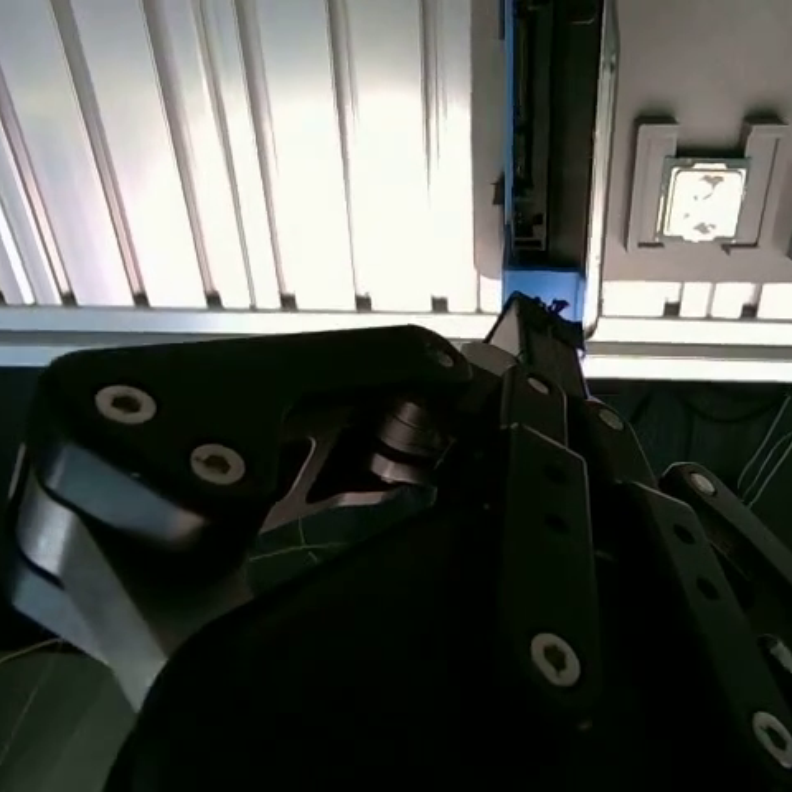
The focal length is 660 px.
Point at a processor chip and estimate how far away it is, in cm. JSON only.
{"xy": [705, 190], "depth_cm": 28.4}
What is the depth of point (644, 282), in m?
0.325
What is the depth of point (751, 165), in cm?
28.1
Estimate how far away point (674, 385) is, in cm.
127.3
